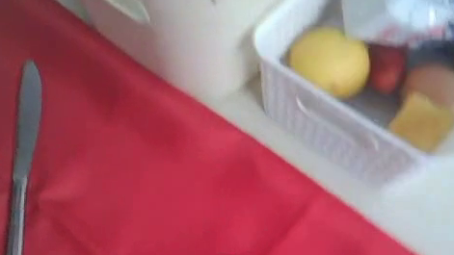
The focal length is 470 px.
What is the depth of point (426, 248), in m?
0.334
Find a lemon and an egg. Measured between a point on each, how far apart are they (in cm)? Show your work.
Lemon: at (332, 60), depth ≈ 32.9 cm
Egg: at (437, 82), depth ≈ 33.7 cm
Gap across the image ≈ 7.6 cm
Depth gap = 33.7 - 32.9 = 0.8 cm
Straight-line distance = √(gap across the image² + depth gap²) = √(7.6² + 0.8²) = 7.6 cm
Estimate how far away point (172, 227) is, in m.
0.336
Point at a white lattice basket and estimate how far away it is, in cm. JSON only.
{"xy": [349, 133], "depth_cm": 29.9}
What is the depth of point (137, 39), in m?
0.328
